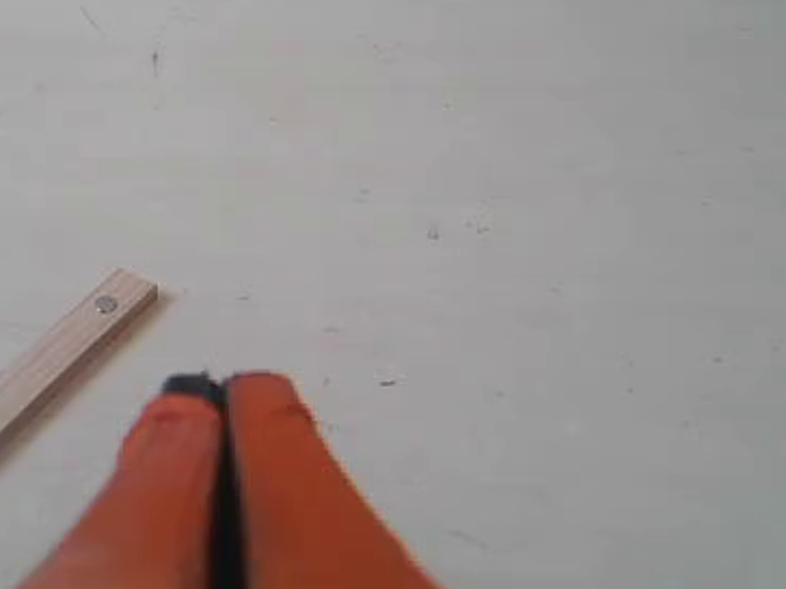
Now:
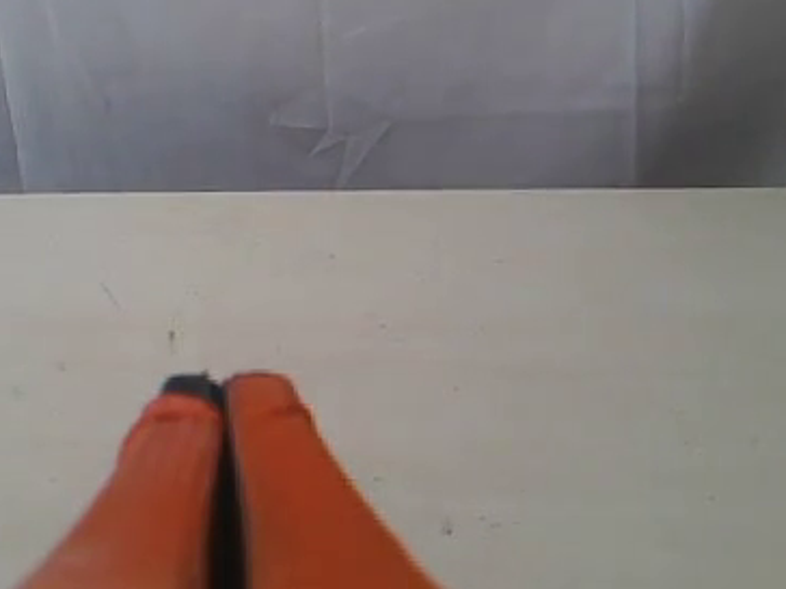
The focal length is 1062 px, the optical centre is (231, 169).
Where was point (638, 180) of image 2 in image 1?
out of view
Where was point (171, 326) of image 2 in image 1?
[155, 49]
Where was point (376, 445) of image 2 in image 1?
[364, 159]
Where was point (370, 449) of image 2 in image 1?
[357, 163]
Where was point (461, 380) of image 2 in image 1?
[452, 97]
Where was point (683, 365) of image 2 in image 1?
[681, 79]
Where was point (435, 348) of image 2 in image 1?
[426, 67]
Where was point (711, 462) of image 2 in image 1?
[702, 171]
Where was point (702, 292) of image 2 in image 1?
[706, 8]
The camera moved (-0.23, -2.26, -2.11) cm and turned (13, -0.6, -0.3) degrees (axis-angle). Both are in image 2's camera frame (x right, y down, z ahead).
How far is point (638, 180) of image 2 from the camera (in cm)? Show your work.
In image 1: out of view, so can't triangulate
Estimated depth ≈ 82.1 cm
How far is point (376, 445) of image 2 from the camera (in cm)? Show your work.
In image 1: (364, 159)
Lens distortion: small
Without the rotation = (364, 159) rotated by (-13, 0.6, 0.3) degrees = (378, 405)
Parallax in y = 405 − 445 = -40 px
Pixels from centre = 405 − 169 = 236 px
Depth = (focal length × move down − pixels from centre × move ahead) ÷ parallax = (1062 × (-2.26) − 236 × (-2.11)) ÷ (-40) = (-2400.12 − (-497.96)) ÷ (-40) = -1902.16 ÷ (-40) = 47.6 cm
